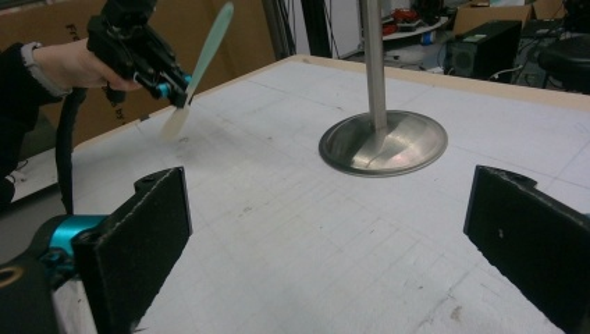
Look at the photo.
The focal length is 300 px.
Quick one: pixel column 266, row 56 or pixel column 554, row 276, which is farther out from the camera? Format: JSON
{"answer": "pixel column 266, row 56"}
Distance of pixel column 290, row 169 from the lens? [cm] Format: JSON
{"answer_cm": 35.6}
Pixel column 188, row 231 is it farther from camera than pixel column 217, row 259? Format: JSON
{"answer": false}
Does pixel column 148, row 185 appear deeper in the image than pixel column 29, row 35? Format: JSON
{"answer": false}
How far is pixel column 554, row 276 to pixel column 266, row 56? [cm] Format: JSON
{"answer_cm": 220.5}
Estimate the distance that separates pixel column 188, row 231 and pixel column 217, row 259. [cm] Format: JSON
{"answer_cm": 18.8}
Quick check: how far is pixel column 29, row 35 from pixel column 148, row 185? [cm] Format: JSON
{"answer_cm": 220.1}
